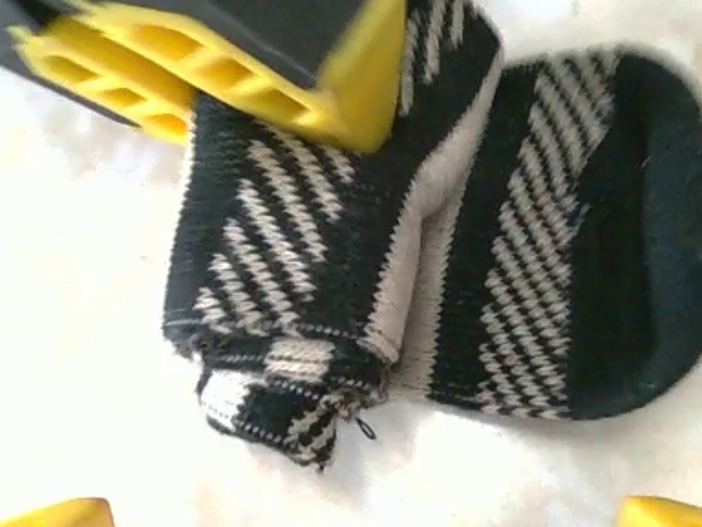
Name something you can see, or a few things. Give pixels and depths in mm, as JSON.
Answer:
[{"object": "black sock", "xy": [507, 257], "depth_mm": 153}]

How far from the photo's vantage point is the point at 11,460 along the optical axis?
172 mm

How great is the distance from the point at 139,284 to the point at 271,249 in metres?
0.065

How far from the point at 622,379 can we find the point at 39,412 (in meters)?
0.134

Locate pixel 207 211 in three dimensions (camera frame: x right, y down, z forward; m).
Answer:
(-0.026, -0.010, 0.133)

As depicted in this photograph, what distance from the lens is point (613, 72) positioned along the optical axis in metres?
0.159

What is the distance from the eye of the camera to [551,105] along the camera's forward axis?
16.0 cm

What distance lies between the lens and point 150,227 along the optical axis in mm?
187

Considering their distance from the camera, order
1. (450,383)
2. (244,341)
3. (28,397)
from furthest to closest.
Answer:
(28,397)
(450,383)
(244,341)

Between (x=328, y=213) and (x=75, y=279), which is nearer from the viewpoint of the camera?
(x=328, y=213)

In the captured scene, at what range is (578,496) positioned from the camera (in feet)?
0.469

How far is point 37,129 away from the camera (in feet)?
0.679

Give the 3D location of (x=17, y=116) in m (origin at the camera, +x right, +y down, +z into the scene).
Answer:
(-0.097, -0.043, 0.210)

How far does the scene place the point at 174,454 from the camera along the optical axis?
0.537 feet

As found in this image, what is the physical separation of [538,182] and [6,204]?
14.3 cm

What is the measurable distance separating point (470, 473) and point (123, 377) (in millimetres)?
85

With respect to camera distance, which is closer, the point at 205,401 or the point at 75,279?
the point at 205,401

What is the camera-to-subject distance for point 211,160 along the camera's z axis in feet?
0.445
